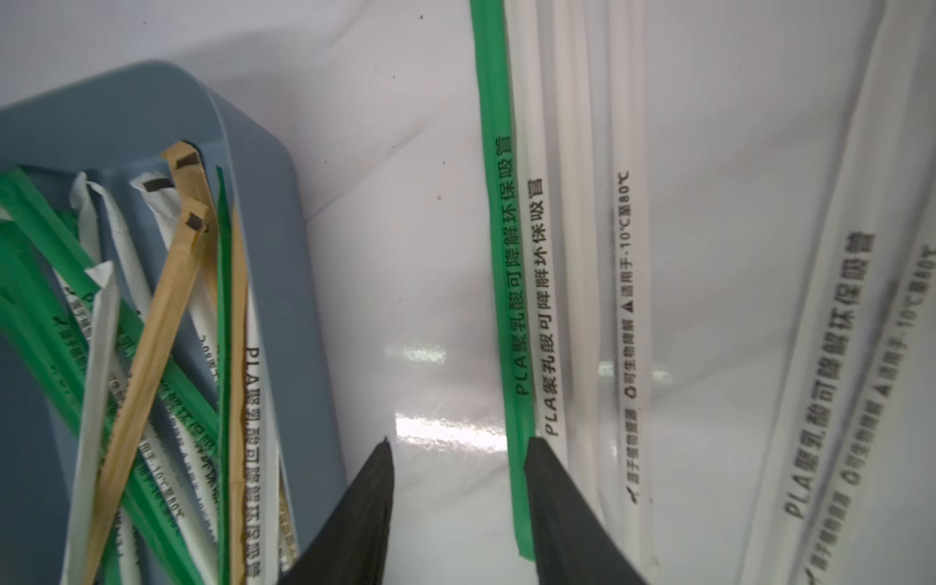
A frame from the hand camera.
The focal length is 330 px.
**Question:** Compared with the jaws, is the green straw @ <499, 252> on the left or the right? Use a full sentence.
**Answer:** The lateral correction needed for the green straw @ <499, 252> is to the right.

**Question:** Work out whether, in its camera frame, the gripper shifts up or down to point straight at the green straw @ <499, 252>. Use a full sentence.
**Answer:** Aiming the end effector at the green straw @ <499, 252> requires, in the camera image, a move up.

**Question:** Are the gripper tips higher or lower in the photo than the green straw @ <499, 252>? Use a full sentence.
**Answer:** The gripper tips are lower in the photo.

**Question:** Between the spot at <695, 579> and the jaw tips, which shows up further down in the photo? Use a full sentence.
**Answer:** In the photo, the spot at <695, 579> appears further down.

